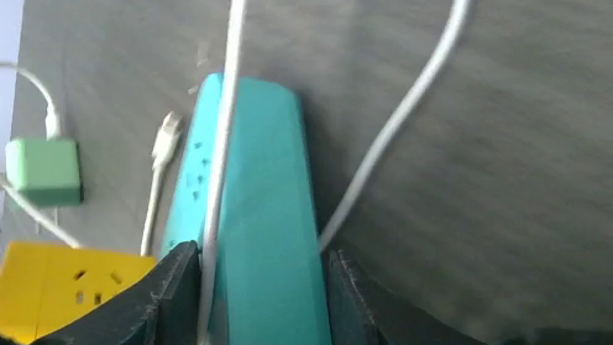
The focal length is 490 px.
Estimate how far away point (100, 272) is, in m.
0.19
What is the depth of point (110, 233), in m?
0.30
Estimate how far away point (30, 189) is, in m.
0.30
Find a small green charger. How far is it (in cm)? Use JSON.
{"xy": [42, 166], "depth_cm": 30.4}
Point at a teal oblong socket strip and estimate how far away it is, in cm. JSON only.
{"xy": [270, 318], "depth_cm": 12.3}
